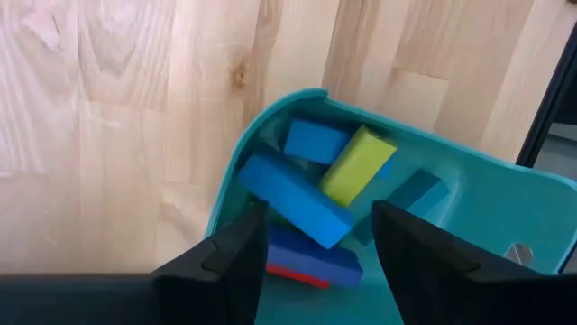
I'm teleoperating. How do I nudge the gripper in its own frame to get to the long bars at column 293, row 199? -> 9 mm to the left / 24 mm down / 63 mm forward
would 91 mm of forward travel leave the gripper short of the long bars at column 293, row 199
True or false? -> false
